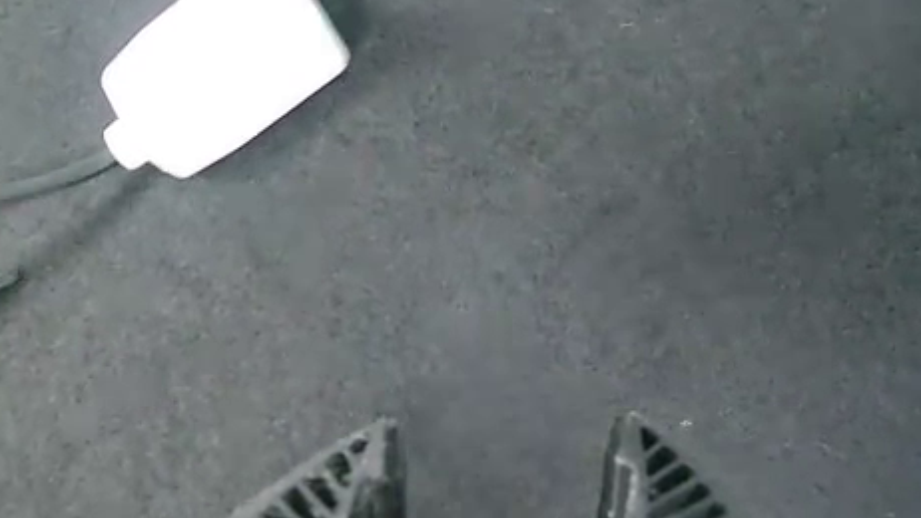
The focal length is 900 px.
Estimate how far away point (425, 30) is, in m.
0.204
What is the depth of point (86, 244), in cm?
22.5
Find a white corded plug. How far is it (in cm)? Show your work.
Pixel: (248, 44)
Opposite edges: (140, 31), (344, 48)
Size in the image = √((344 - 140)² + (48 - 31)²) = 205 px
True size ≈ 4.7 cm
Depth = focal length × true size / size in the image = 900 × 4.7 / 205 = 20.6 cm
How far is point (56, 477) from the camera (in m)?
0.222
